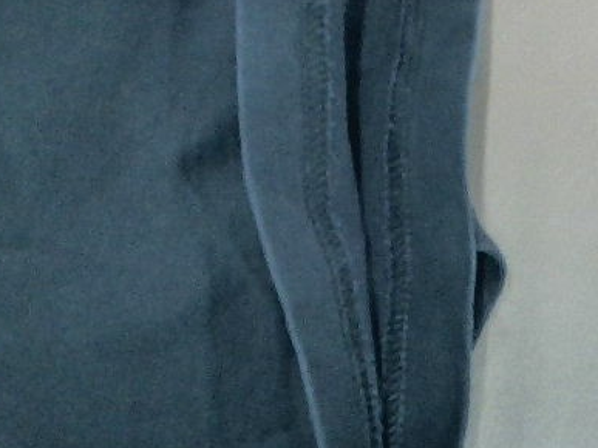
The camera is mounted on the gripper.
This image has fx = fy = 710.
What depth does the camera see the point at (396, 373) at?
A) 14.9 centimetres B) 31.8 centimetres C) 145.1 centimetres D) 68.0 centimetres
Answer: A
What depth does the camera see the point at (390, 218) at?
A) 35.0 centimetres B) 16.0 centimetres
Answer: B
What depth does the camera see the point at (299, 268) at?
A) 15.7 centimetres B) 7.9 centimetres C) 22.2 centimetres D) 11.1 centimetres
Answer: A
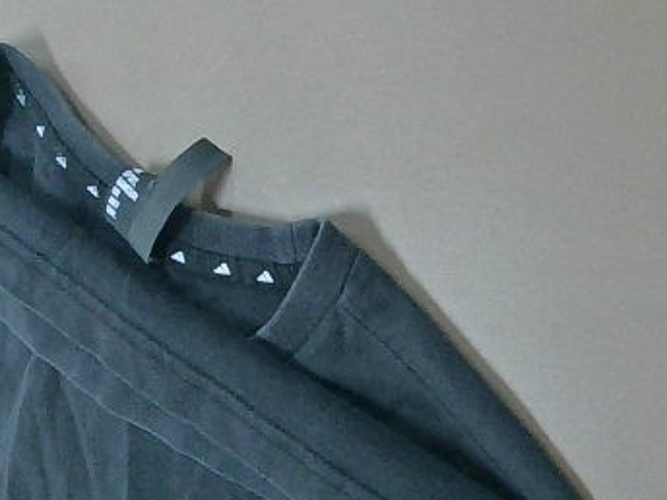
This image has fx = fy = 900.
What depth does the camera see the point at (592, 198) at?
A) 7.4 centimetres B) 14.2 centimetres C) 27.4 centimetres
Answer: C
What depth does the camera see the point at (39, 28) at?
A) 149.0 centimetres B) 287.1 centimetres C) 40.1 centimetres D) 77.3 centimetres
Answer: C
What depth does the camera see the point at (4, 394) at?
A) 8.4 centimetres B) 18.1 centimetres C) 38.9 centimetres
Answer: C
